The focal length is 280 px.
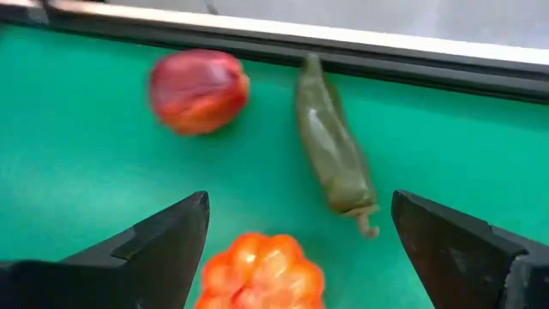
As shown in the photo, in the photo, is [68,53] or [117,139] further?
[68,53]

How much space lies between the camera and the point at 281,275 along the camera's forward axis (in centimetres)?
16.6

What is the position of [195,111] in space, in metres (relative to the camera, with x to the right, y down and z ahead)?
(-0.063, -0.034, 0.210)

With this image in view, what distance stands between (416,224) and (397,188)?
12.8 centimetres

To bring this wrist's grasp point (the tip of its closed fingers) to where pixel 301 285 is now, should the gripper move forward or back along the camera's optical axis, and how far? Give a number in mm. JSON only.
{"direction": "forward", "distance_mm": 55}

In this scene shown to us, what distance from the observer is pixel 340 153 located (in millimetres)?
195

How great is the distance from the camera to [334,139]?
7.87 inches

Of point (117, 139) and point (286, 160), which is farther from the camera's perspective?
point (117, 139)

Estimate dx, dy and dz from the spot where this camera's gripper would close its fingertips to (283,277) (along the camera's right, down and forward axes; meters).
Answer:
(-0.008, 0.054, 0.056)

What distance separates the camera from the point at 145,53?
31.0 cm

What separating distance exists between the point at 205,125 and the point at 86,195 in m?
0.166

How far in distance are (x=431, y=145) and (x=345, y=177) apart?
0.258 feet

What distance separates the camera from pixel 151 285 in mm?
67

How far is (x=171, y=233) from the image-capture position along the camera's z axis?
75 millimetres

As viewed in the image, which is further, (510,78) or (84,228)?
(84,228)

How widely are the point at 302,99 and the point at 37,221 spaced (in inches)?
12.00

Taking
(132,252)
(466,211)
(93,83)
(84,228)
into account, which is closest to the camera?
(132,252)

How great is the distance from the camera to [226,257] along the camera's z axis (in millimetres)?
175

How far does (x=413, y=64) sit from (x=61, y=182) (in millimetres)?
362

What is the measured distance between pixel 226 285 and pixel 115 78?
26.8cm

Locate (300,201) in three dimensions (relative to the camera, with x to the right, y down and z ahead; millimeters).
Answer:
(18, 37, 227)

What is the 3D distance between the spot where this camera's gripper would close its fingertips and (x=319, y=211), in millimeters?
117

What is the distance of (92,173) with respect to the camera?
28.7cm

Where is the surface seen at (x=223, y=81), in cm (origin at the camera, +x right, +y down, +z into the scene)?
(-4.3, -5.7, 21.3)

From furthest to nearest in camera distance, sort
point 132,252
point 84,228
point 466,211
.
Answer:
point 84,228
point 466,211
point 132,252

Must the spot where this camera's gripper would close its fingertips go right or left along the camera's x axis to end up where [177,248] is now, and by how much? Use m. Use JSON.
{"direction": "left", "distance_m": 0.040}

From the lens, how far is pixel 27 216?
29.5 cm
